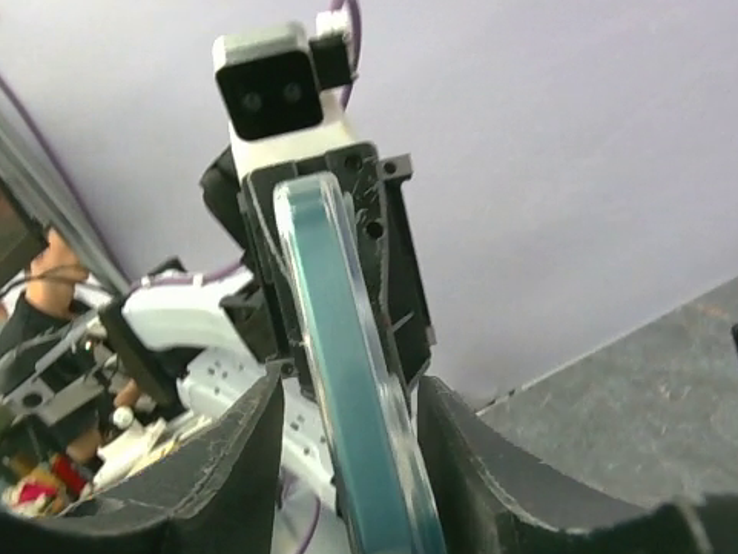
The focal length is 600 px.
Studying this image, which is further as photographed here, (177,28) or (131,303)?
(177,28)

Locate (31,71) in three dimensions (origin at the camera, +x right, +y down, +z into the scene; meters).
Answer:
(-0.414, -0.252, 0.735)

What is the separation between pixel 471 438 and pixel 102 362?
0.877m

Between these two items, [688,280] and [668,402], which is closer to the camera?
[668,402]

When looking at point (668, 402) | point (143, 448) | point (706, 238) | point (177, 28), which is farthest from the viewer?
point (143, 448)

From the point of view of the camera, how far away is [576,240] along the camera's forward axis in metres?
0.772

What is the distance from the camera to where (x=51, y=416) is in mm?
832

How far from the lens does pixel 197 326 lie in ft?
1.590

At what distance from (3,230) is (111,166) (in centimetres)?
15.0

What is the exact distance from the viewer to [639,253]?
0.775 m

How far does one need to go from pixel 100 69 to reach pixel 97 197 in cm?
15.9

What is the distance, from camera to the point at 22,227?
0.666m

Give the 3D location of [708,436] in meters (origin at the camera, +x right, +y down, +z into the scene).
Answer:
(0.300, 0.141, 0.526)

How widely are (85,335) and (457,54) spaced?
0.589m

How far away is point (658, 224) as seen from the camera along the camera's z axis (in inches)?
29.95

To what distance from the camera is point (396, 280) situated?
26.0cm

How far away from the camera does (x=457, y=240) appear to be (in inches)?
30.68

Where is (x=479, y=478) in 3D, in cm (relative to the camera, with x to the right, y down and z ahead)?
(1.5, 2.8, 8.2)

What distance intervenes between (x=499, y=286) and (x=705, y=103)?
1.049 feet

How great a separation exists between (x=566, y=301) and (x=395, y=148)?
0.304 meters

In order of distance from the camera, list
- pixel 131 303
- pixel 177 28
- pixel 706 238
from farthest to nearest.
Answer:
pixel 706 238 → pixel 177 28 → pixel 131 303

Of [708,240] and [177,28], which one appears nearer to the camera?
[177,28]

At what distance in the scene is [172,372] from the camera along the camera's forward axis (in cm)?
57.1
